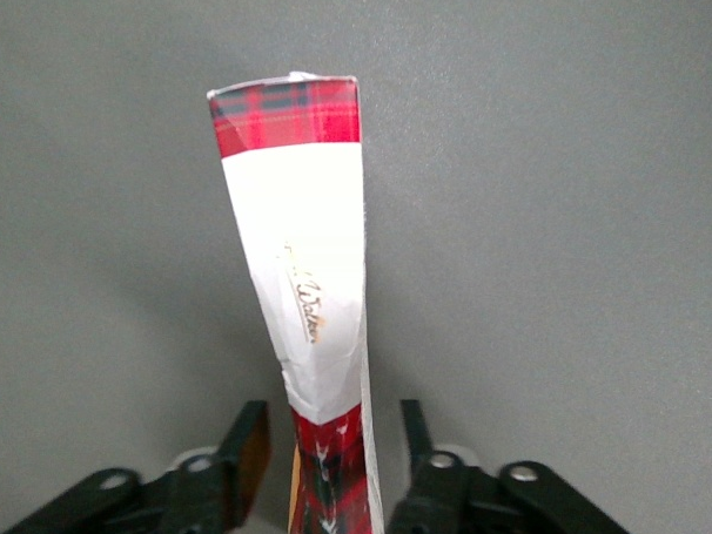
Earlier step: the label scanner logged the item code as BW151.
Q1. Looking at this photo, what's the depth of the box at <302, 279> in centimeters?
A1. I'd say 12 cm.

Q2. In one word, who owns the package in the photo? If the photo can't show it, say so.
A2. Unknown

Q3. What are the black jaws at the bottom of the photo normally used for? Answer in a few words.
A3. Gripping and holding objects

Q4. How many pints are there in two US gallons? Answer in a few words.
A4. Sixteen US pints

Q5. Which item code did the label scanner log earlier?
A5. The label scanner logged the item code BW151.

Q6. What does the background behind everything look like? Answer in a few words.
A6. A plain grey surface

